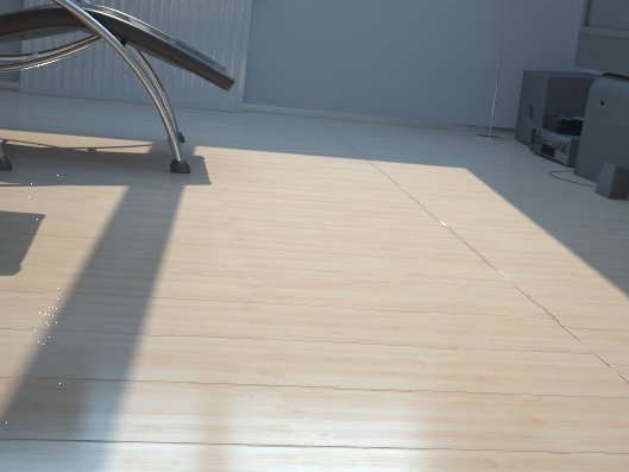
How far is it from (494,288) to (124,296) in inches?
37.4

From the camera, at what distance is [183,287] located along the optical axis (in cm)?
241

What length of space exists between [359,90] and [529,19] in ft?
3.63

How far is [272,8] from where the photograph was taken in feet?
19.6

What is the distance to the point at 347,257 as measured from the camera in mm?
2850

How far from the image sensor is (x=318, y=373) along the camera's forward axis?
6.38 ft

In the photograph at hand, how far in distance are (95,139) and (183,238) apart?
66.4 inches

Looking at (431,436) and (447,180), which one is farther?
(447,180)

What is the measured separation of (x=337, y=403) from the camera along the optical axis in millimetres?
1810

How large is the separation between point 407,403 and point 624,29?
10.8ft

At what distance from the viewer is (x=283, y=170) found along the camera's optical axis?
4146 millimetres

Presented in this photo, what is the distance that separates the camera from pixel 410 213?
3554mm

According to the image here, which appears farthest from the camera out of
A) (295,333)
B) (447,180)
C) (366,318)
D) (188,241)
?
(447,180)

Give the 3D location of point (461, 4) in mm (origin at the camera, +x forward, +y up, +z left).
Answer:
(6108, 1358, -863)

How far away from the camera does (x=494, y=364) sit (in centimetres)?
209

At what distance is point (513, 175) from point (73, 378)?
320 cm

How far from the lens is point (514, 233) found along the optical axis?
11.2 ft

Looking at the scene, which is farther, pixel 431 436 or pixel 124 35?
pixel 124 35

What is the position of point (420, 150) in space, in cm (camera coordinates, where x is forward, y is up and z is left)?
(519, 42, -52)

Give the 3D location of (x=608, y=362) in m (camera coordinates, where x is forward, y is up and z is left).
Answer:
(2.18, -0.26, -0.61)

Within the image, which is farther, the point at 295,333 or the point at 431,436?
the point at 295,333

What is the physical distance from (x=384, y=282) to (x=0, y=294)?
3.01ft

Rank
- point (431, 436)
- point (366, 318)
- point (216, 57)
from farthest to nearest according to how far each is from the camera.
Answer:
point (216, 57), point (366, 318), point (431, 436)
